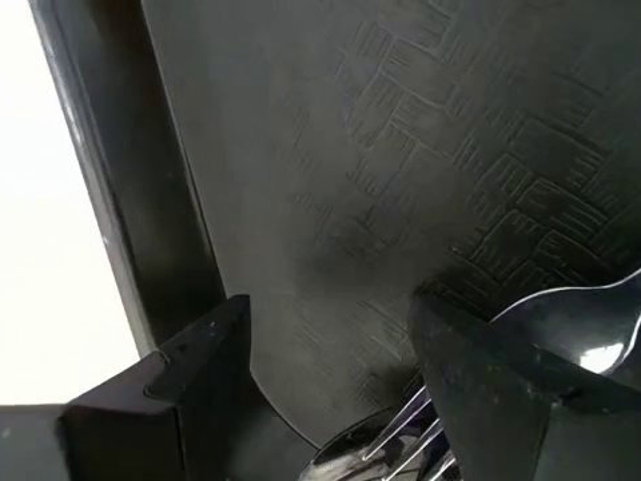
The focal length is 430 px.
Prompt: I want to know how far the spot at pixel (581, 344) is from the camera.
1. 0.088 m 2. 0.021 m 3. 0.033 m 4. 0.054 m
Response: 1

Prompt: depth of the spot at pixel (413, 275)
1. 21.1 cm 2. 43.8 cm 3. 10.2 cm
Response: 3

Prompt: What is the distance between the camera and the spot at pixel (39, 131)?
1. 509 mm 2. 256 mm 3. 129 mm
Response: 3

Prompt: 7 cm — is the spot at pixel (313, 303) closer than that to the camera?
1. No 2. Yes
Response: 1

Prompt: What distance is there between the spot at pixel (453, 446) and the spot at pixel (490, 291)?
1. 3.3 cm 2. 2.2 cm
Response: 1

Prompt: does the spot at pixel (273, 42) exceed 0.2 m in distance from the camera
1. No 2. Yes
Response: 1

